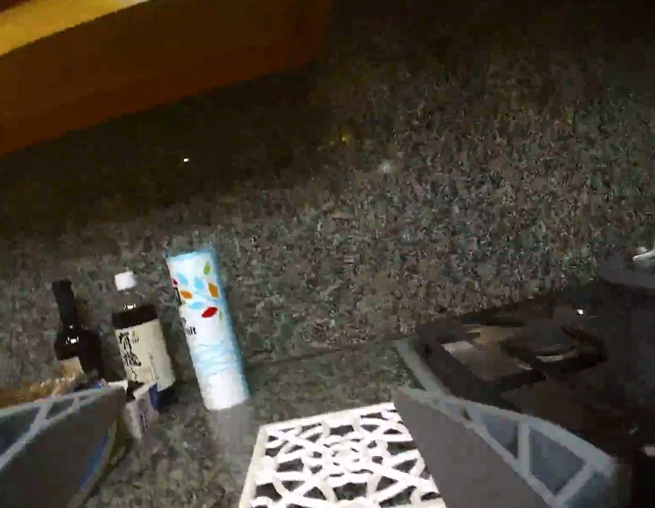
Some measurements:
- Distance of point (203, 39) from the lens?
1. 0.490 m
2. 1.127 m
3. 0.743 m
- 1.
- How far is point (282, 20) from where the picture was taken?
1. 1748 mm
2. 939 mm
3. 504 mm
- 3.
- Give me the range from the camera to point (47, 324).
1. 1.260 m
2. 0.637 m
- 2.
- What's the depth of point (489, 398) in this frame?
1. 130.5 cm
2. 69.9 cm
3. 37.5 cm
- 3.
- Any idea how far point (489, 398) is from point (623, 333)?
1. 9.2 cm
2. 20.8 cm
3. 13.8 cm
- 3.
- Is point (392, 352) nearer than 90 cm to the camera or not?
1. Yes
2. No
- 1.
